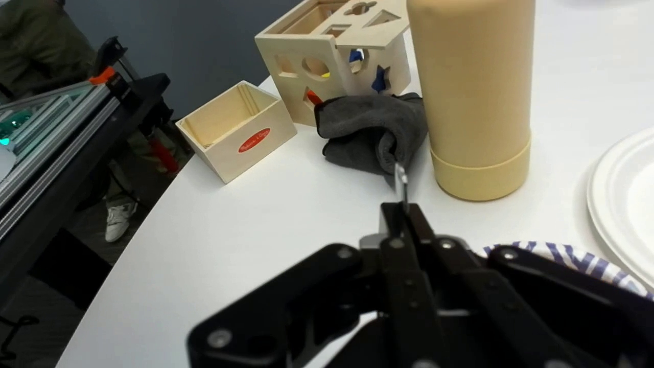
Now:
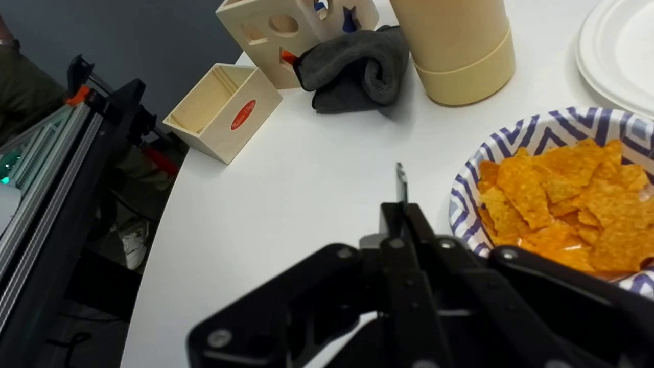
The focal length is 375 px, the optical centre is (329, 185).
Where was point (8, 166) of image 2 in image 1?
[14, 123]
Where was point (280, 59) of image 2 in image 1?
[304, 96]
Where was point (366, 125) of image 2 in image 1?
[368, 188]
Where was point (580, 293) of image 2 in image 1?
on the gripper
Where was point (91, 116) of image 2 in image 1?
[109, 98]
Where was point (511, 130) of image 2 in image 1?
hidden
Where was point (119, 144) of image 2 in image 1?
[127, 134]
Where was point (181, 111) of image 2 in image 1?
[196, 117]
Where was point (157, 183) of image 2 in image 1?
[158, 164]
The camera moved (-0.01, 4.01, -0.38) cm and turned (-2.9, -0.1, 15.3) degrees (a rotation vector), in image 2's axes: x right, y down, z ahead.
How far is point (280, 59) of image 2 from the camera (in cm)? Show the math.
Same point in image 1: (304, 96)
Lens distortion: small
Corrected for the turn = (304, 96) rotated by (2.9, 0.1, -15.3) degrees = (279, 86)
Disparity in y = 86 - 59 = 27 px
Pixels from centre = 86 - 185 = -99 px
Depth = (focal length * move down - pixels from centre * move ahead) / disparity = (375 * 4.01 - (-99) * (-0.38)) / 27 = (1503.75 - 37.62) / 27 = 1466.13 / 27 = 54.3 cm
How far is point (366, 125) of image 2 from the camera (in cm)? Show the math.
Same point in image 1: (368, 188)
Lens distortion: small
Corrected for the turn = (368, 188) rotated by (2.9, 0.1, -15.3) degrees = (366, 159)
Disparity in y = 159 - 125 = 34 px
Pixels from centre = 159 - 185 = -26 px
Depth = (focal length * move down - pixels from centre * move ahead) / disparity = (375 * 4.01 - (-26) * (-0.38)) / 34 = (1503.75 - 9.88) / 34 = 1493.87 / 34 = 43.9 cm
